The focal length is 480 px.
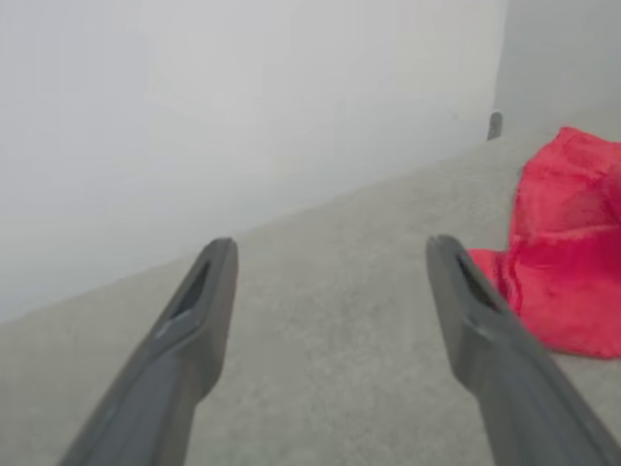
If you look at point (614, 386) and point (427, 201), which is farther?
point (427, 201)

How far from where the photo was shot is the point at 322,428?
0.211 metres

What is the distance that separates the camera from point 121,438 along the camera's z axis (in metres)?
0.066

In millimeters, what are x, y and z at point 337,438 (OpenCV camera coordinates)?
(11, 85, 207)

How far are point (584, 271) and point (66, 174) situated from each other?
0.399 metres

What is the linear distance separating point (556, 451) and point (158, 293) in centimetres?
26.0

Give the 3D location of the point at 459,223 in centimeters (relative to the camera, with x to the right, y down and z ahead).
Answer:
(10.0, -0.6, 32.1)

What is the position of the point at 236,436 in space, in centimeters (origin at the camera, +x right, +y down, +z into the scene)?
(-3.1, 8.5, 21.2)

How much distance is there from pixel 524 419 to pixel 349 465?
14.8cm

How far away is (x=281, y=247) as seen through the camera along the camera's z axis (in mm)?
317

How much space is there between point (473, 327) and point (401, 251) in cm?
22.4

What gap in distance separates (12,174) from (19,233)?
0.053 metres

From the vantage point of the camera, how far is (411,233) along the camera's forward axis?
31.7 centimetres

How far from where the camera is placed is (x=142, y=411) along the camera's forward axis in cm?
7.0

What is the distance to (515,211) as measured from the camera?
0.322m

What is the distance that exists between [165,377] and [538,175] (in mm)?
340

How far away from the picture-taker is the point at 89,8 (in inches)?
14.16

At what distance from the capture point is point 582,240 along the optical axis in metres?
0.276

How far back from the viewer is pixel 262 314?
26.9cm
